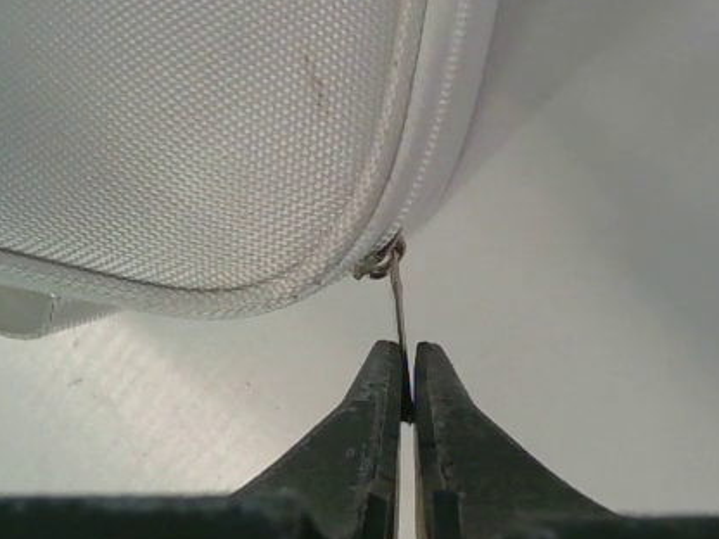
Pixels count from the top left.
> the spot at pixel (597, 28) further than 5.2 inches from cam
yes
> Is the spot at pixel (633, 266) in excess of 5 inches from the lens?
yes
> Checking: how far is the spot at pixel (688, 185) from my camera right now (inches)? Roughly is fine. Number only.
8
> In this image, which is closer: the spot at pixel (50, 123) or the spot at pixel (585, 151)?
spot at pixel (50, 123)
> How much distance separates the camera from the spot at pixel (432, 494) (inches)? Roughly is fine. Number only.
3
> How far away does the spot at pixel (156, 479) sit from the point where this was shot (inches)? Roughly is fine. Number only.
10
> need distance the spot at pixel (156, 479) to the spot at pixel (688, 185)
Give it in inches. Roughly is fine. Number only.
8
